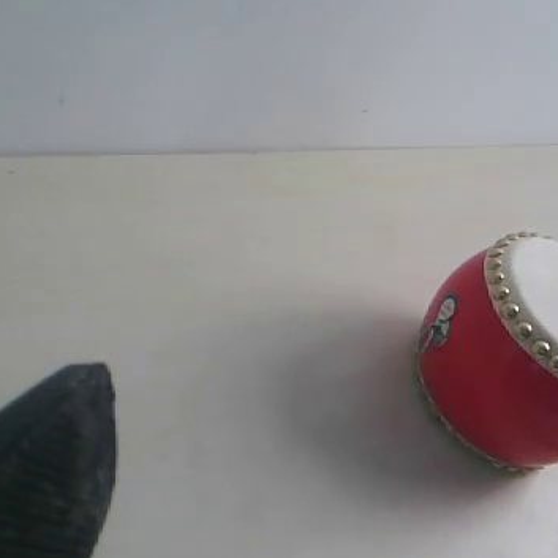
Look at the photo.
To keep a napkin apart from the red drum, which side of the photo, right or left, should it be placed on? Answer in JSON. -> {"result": "left"}
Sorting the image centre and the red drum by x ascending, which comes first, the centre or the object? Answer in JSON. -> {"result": "the centre"}
